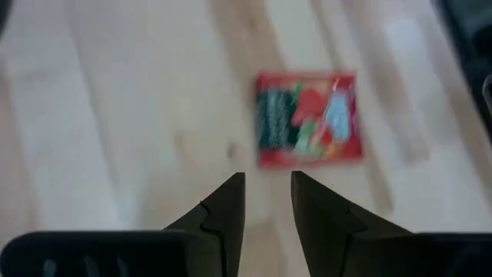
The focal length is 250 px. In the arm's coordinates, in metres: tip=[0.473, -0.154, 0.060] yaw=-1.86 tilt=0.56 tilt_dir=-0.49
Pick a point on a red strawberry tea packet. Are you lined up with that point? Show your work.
Red strawberry tea packet: at (306, 108)
Where the gripper would land: (253, 186)
Error right in the image ≈ 0.037 m
Error up in the image ≈ 0.053 m
Image right, in the arm's axes = (cos(yaw), sin(yaw)) = (cos(-1.86), sin(-1.86)) = (-0.285, -0.958)
Image up, in the arm's axes = (-sin(yaw), cos(yaw)) = (0.958, -0.285)
Move = error right × image right + error up × image up = 0.037 × (-0.285, -0.958) + 0.053 × (0.958, -0.285) = (0.040, -0.051) m
Goal = tip + move = (0.473, -0.154) + (0.040, -0.051) = (0.513, -0.205) m
Length of the move = √(0.040² + (-0.051)²) = 0.065 m
Lined up (within 0.02 m)? 0.065 ≥ 0.02, so no
